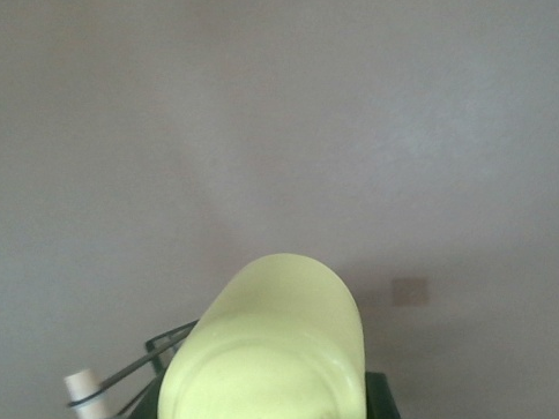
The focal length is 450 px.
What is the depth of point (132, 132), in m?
0.410
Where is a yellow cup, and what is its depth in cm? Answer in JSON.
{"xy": [262, 402], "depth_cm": 12.0}
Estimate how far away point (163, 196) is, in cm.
40.8
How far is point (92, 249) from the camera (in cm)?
42.5
